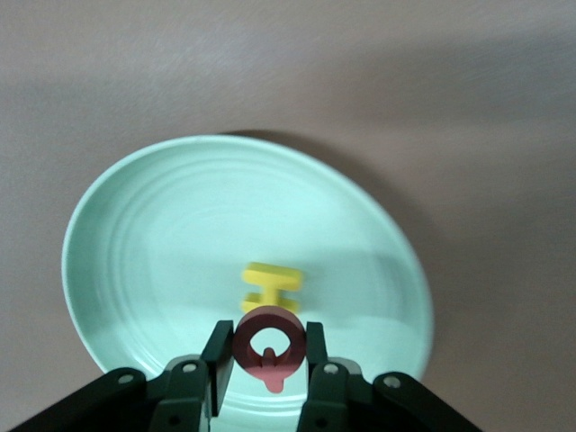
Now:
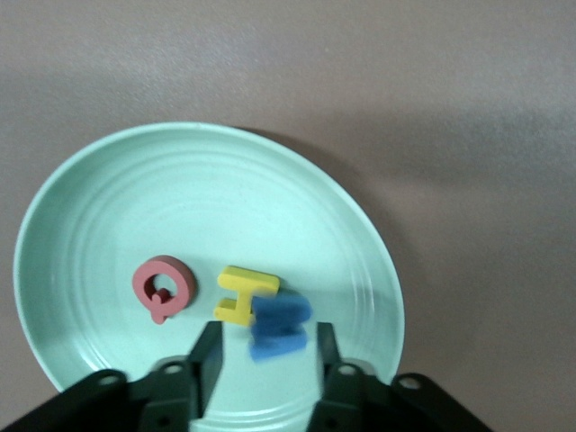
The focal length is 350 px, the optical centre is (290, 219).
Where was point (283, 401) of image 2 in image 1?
hidden
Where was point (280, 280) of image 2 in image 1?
[301, 271]
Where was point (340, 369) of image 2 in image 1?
on the gripper
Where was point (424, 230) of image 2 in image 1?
[438, 208]
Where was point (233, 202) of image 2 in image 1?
[246, 203]
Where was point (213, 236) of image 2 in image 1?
[233, 236]
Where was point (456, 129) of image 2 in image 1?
[460, 101]
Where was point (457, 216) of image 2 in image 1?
[471, 190]
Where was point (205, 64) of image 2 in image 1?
[200, 74]
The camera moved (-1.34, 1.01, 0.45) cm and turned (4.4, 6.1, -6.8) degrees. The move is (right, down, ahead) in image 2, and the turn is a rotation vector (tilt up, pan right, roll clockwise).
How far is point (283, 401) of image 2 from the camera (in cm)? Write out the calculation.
In image 1: hidden, so can't triangulate
Depth: about 20.5 cm
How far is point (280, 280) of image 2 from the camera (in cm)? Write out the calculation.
In image 1: (301, 271)
Lens distortion: small
With the camera's turn undone = (301, 271) rotated by (-4.4, -6.1, 6.8) degrees = (256, 298)
Disparity in x = 256 - 280 = -24 px
Pixels from centre = 256 - 290 = -34 px
Depth = (focal length * move right - pixels from centre * move ahead) / disparity = (350 * (-1.34) - (-34) * 0.45) / (-24) = (-469 - (-15.3)) / (-24) = -453.7 / (-24) = 18.9 cm
